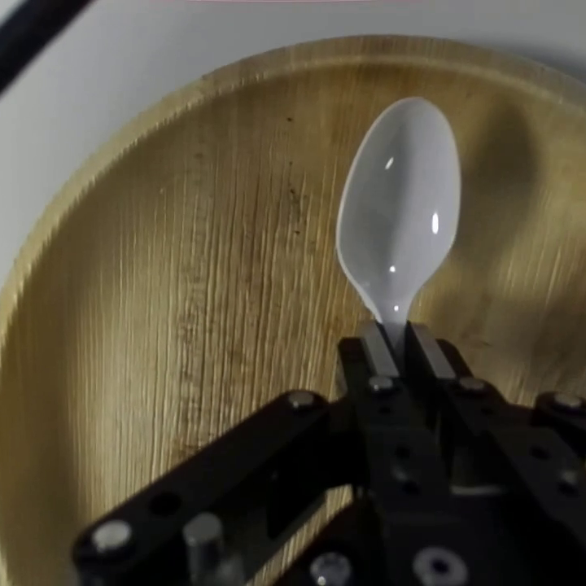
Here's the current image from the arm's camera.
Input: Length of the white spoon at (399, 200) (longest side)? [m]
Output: 0.063 m
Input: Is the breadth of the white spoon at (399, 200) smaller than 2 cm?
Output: nope
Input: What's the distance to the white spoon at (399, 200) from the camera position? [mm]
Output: 168 mm
